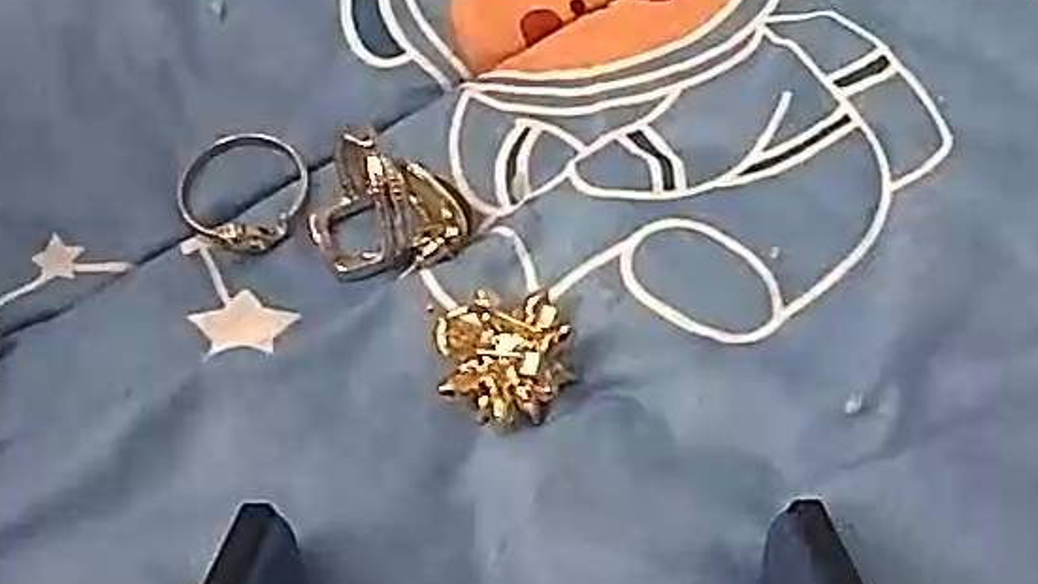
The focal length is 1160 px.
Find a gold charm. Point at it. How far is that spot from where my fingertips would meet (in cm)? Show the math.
Where the fingertips would meet: pixel (536, 546), depth ≈ 12.9 cm
Gold charm: pixel (503, 349), depth ≈ 14.1 cm
Ahead = object depth − fingertip depth = 14.1 − 12.9 = 1.2 cm
Right of the fingertips ≈ -0.4 cm
Down from the fingertips ≈ -2.2 cm
Total distance = √(ahead² + right² + down²) = √(1.2² + (-0.4)² + (-2.2)²) = 2.5 cm
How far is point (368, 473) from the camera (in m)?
0.131
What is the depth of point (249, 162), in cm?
16.5
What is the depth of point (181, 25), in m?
0.184
